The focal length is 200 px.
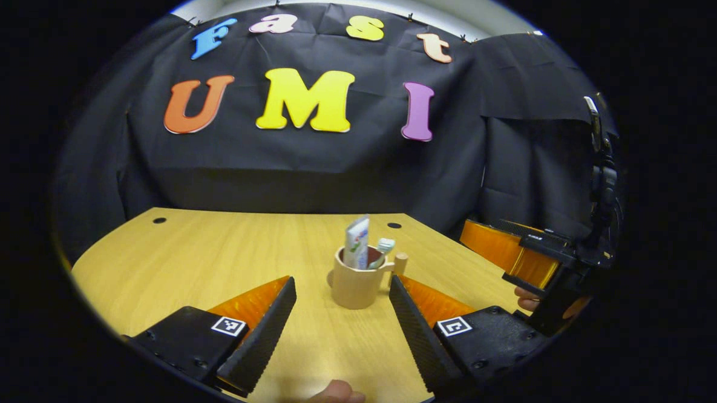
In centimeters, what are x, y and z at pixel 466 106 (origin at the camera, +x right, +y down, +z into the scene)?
(46.2, -45.4, 63.2)

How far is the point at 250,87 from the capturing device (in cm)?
39.8

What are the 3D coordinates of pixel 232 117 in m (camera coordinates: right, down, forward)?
(-0.352, -0.275, 0.414)

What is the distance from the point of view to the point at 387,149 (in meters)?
0.608

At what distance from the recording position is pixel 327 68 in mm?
441

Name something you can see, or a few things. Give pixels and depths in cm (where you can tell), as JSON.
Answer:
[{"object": "desktop", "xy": [203, 258], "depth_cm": 30.2}, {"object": "mug", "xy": [356, 284]}]

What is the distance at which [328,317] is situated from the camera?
234 mm

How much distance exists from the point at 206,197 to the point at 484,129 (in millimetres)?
1080

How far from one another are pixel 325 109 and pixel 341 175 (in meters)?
0.234

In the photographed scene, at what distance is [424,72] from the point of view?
20.55 inches

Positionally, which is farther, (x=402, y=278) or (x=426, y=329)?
(x=402, y=278)

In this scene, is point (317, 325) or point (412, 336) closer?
point (412, 336)

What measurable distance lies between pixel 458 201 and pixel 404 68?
23.54 inches

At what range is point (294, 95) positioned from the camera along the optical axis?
45.0 centimetres

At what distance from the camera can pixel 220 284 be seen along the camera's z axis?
0.822 ft

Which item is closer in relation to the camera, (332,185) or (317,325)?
(317,325)

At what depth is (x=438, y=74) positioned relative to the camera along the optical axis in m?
0.538

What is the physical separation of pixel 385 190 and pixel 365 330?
515 millimetres
